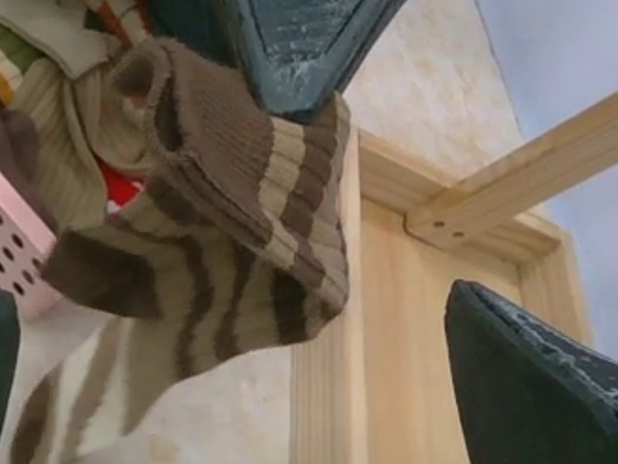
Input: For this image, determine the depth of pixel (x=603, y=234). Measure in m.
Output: 0.762 m
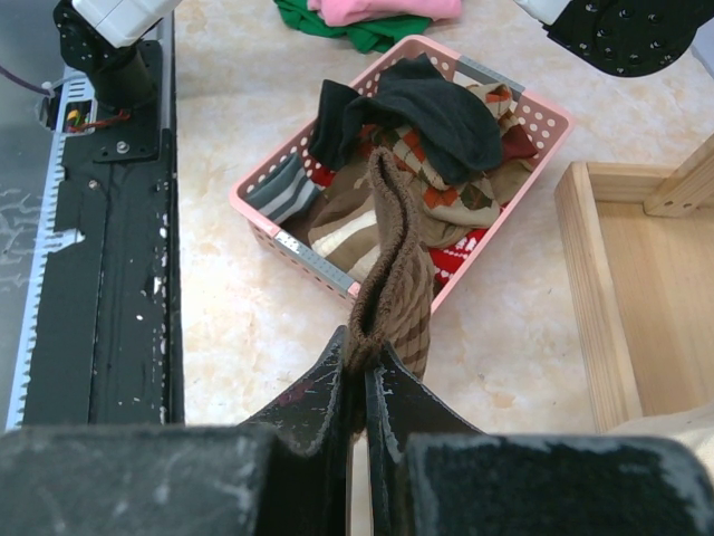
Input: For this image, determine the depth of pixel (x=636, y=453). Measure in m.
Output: 0.032 m
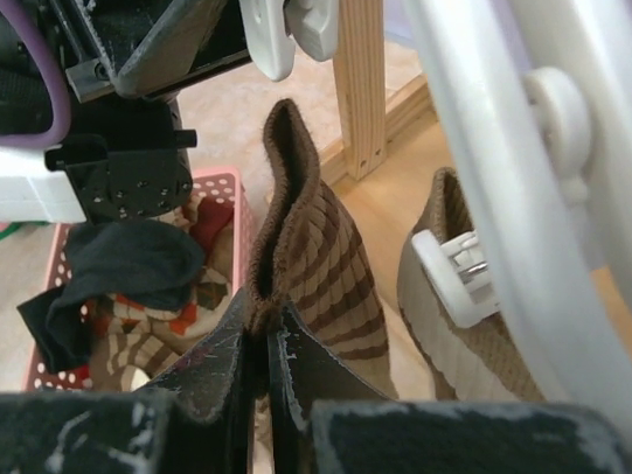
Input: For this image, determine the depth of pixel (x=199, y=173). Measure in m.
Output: 0.523 m
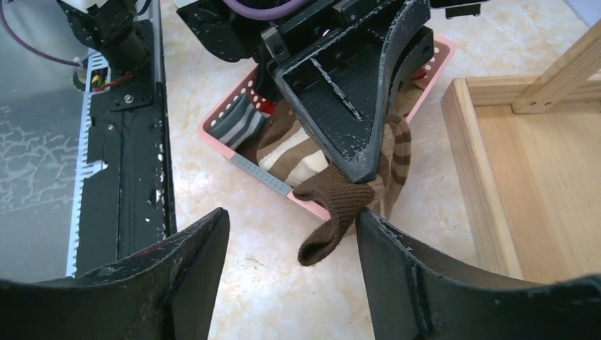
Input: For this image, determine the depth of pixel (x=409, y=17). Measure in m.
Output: 0.171 m
